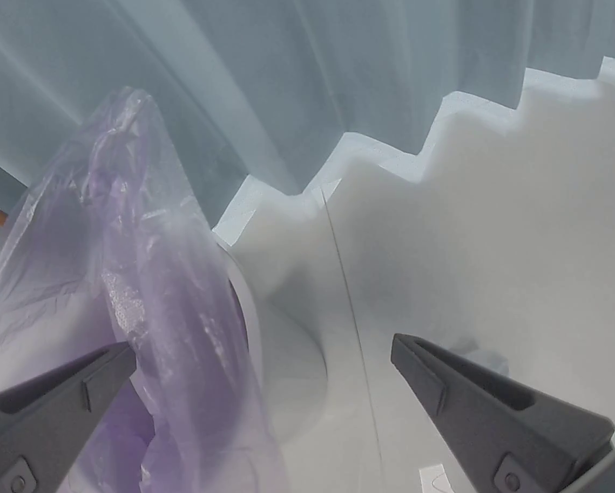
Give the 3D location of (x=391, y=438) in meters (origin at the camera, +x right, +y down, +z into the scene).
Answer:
(0.101, 0.221, 0.291)

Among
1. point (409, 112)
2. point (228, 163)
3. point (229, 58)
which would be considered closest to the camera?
point (229, 58)

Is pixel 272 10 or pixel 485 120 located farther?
pixel 485 120

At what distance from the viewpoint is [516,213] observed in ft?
1.09

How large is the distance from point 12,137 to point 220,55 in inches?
14.56

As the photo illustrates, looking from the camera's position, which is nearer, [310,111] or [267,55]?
[267,55]

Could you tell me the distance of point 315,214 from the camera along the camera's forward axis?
459 millimetres

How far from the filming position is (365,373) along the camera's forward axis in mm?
335

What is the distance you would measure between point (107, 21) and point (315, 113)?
1.005 ft

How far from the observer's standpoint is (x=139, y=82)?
0.911 feet

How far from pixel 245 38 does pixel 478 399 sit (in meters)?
0.33

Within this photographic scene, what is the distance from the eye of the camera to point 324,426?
1.057 feet

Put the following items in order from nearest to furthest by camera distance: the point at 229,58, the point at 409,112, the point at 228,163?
the point at 229,58 → the point at 409,112 → the point at 228,163

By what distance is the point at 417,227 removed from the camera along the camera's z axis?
38.5cm

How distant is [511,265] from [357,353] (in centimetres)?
22.1

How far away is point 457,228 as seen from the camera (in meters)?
0.36

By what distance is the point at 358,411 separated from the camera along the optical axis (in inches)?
12.53

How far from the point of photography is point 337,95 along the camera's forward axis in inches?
15.45

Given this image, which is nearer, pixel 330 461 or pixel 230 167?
pixel 330 461

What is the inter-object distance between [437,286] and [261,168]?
1.035 ft

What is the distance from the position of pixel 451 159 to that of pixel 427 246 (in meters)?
0.15

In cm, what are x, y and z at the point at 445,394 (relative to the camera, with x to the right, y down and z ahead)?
(4.0, 4.2, 7.2)

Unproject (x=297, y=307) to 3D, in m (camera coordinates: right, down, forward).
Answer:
(-0.013, 0.089, 0.407)
